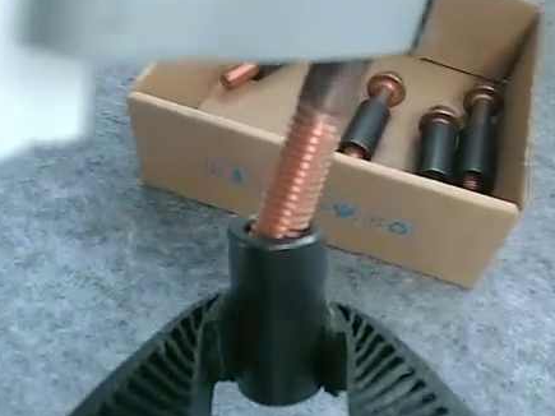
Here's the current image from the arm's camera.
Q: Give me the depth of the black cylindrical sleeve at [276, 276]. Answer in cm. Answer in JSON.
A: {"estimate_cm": 10}
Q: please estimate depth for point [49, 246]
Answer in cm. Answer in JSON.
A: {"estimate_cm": 24}
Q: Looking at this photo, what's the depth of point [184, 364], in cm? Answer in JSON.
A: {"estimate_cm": 10}
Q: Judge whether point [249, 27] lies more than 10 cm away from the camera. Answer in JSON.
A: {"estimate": false}
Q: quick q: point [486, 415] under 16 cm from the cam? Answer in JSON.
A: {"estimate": false}
